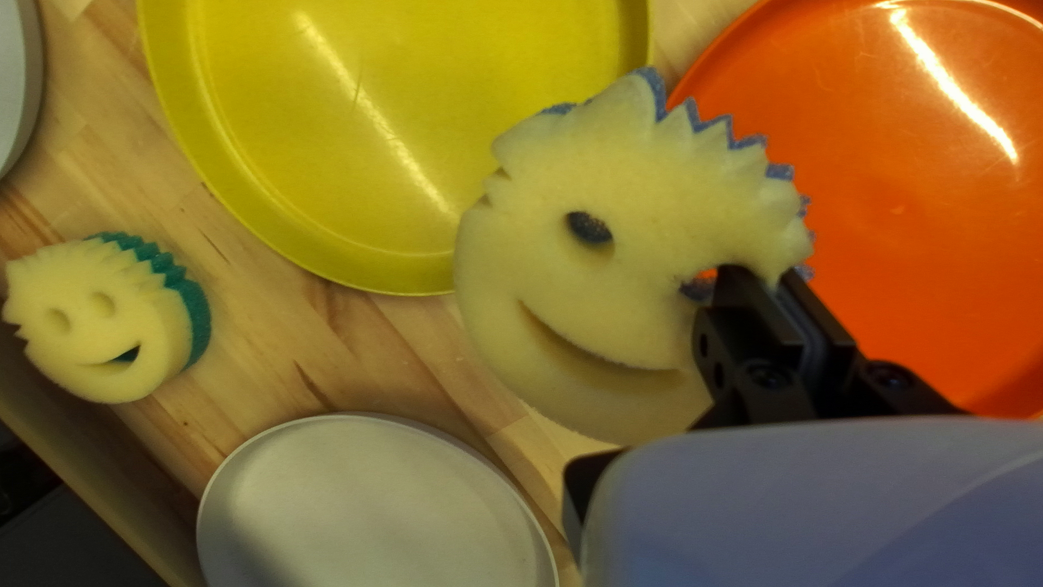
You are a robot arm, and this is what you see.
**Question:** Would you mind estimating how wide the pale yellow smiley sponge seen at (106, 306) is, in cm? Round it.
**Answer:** Roughly 10 cm.

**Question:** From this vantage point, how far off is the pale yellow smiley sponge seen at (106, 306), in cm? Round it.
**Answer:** It's 33 cm away.

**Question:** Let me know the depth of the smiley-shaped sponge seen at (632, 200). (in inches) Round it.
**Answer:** Close to 5 in.

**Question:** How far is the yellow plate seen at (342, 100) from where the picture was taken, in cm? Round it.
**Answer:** It's 31 cm away.

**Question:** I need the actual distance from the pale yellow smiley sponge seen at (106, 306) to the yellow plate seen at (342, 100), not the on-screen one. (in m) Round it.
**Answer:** It's about 0.18 m.

